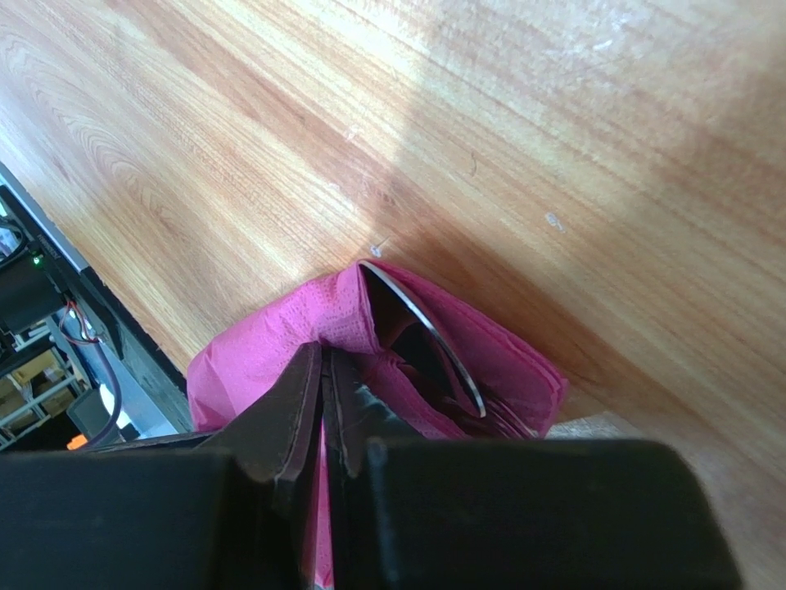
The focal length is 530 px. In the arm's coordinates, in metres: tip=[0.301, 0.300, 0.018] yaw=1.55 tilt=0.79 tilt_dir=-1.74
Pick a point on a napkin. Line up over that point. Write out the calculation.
Napkin: pixel (350, 313)
Where the gripper would land: (340, 340)
Gap right in the picture ≈ 0.010 m
Gap up in the picture ≈ 0.025 m
Picture right, in the arm's axes = (cos(yaw), sin(yaw)) = (cos(1.55), sin(1.55)) = (0.021, 1.000)
Picture up, in the arm's axes = (-sin(yaw), cos(yaw)) = (-1.000, 0.021)
Move = gap right × picture right + gap up × picture up = 0.010 × (0.021, 1.000) + 0.025 × (-1.000, 0.021) = (-0.025, 0.011) m
New position = tip + move = (0.301, 0.300) + (-0.025, 0.011) = (0.276, 0.311) m
Distance to move = √((-0.025)² + 0.011²) = 0.027 m
Lined up already (within 0.02 m)? 0.027 ≥ 0.02, so no
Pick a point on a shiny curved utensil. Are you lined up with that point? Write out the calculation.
Shiny curved utensil: pixel (425, 333)
Where the gripper would land: (340, 340)
Gap right in the picture ≈ 0.029 m
Gap up in the picture ≈ 0.030 m
Picture right, in the arm's axes = (cos(yaw), sin(yaw)) = (cos(1.55), sin(1.55)) = (0.021, 1.000)
Picture up, in the arm's axes = (-sin(yaw), cos(yaw)) = (-1.000, 0.021)
Move = gap right × picture right + gap up × picture up = 0.029 × (0.021, 1.000) + 0.030 × (-1.000, 0.021) = (-0.029, 0.030) m
New position = tip + move = (0.301, 0.300) + (-0.029, 0.030) = (0.272, 0.330) m
Distance to move = √((-0.029)² + 0.030²) = 0.042 m
Lined up (within 0.02 m)? 0.042 ≥ 0.02, so no
